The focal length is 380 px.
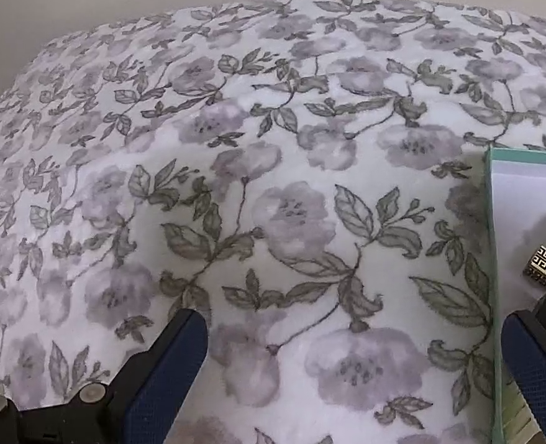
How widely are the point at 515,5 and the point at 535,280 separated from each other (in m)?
0.44

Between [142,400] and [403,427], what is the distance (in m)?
0.19

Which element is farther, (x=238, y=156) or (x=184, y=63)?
(x=184, y=63)

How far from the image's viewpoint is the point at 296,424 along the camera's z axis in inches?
8.81

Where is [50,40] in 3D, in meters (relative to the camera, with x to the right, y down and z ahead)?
(-0.562, -0.414, 0.730)

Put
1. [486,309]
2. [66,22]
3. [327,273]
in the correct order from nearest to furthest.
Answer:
[486,309], [327,273], [66,22]

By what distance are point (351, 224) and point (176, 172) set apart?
7.04 inches

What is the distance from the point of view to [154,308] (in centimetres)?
29.2

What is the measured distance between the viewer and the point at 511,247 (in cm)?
24.4

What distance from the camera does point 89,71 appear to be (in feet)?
1.79

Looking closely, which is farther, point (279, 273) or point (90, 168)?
point (90, 168)

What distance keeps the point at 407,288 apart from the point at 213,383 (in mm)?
153

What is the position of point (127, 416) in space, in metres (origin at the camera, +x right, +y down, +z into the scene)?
(-0.034, 0.042, 0.071)

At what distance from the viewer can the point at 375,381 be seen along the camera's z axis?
0.743 feet

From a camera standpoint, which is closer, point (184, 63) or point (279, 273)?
point (279, 273)

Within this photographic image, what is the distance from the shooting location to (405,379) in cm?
22.2

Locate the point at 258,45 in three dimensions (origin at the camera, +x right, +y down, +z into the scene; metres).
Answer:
(-0.027, -0.226, 0.458)

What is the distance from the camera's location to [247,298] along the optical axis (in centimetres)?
27.8

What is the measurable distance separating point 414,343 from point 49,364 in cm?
30.7

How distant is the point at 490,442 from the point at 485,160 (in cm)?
21.2

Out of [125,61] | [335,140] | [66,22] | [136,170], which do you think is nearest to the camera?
[335,140]

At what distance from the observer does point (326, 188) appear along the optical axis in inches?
12.41

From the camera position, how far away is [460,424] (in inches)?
7.73
